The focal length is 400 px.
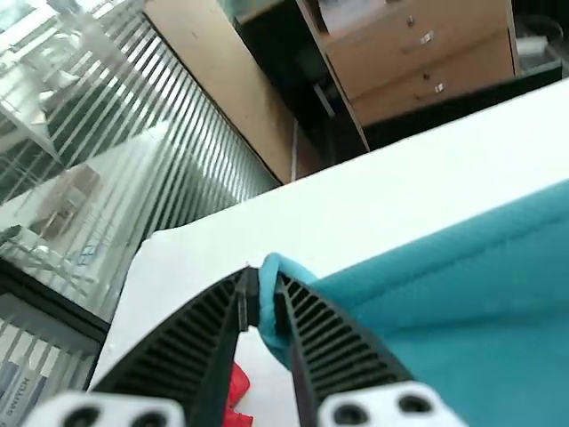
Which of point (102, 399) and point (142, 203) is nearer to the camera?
point (102, 399)

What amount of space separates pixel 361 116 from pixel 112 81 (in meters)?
0.934

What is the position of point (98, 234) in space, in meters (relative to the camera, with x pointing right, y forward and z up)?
(-0.379, 0.818, -0.043)

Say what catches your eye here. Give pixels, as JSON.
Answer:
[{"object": "teal shirt", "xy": [444, 294]}]

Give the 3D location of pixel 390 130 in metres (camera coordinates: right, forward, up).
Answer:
(0.355, 1.351, 0.279)

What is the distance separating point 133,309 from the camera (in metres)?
0.623

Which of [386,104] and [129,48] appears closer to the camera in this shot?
[129,48]

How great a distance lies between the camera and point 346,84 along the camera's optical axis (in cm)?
149.4

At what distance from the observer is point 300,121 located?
205.3 cm

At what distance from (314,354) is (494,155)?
475 millimetres

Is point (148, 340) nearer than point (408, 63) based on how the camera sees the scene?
Yes

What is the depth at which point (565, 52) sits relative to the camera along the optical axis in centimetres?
146.9

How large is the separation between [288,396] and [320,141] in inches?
69.15

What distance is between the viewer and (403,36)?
4.357 feet

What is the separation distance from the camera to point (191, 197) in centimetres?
113.5

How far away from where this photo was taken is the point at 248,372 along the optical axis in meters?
0.446

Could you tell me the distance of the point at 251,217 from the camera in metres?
0.633

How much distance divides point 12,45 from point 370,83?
1.101 m
